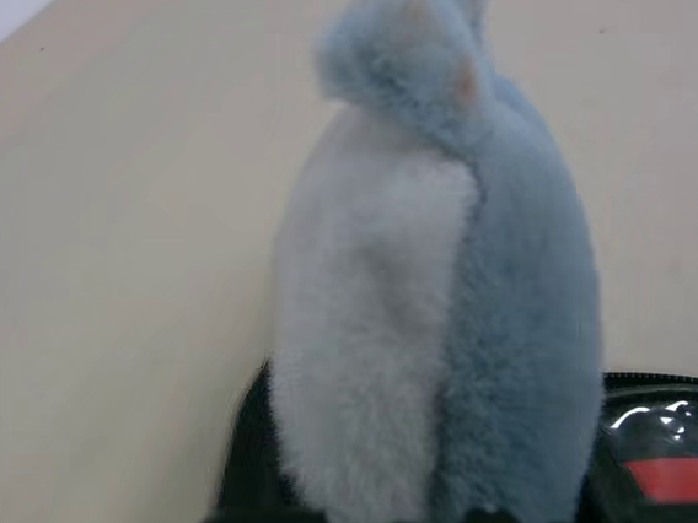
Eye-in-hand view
Query: Taking 0.1 m as the threshold, is the surface at (424, 271) beyond it from the camera?
Result: no
Query: Distance of the surface at (361, 348) relative to the fluffy blue-and-white plush toy at (441, 263)? Measure in metres. Use a full sentence.
Result: Between the fluffy blue-and-white plush toy at (441, 263) and the surface at (361, 348), the distance is 0.013 m.
Query: Tell me the distance between the camera and the fluffy blue-and-white plush toy at (441, 263). Measure in metres. Use a full sentence.
Result: From where the picture was taken, the fluffy blue-and-white plush toy at (441, 263) is about 0.054 m away.
Query: Tell me the distance between the camera and the surface at (420, 345). Measure in metres. Use a full sentence.
Result: Measured from the camera, the surface at (420, 345) is 0.055 m away.
Query: How far from the camera would you say the surface at (418, 31) is? Measure in metres. Use a full sentence.
Result: In this image, the depth of the surface at (418, 31) is roughly 0.055 m.
